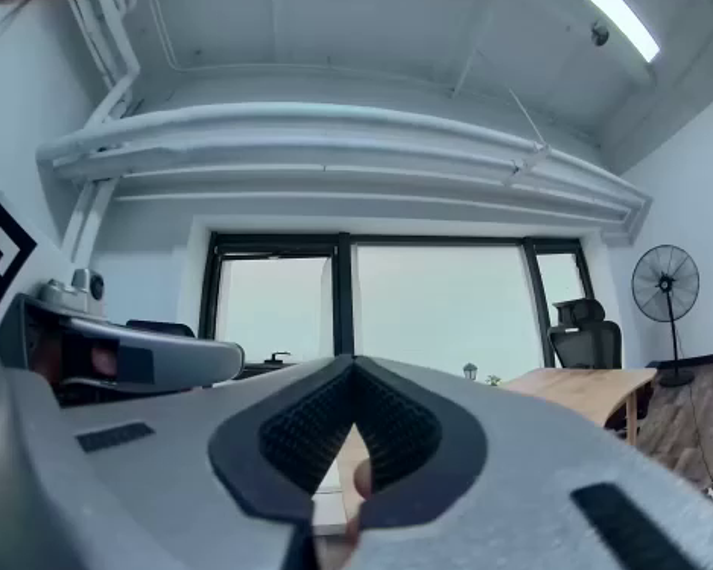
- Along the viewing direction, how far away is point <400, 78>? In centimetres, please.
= 148.7
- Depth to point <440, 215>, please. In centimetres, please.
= 139.1
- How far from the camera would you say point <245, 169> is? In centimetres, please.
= 112.9
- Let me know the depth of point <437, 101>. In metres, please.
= 1.518
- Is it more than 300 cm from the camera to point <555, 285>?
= no
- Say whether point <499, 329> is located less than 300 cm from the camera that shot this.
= yes
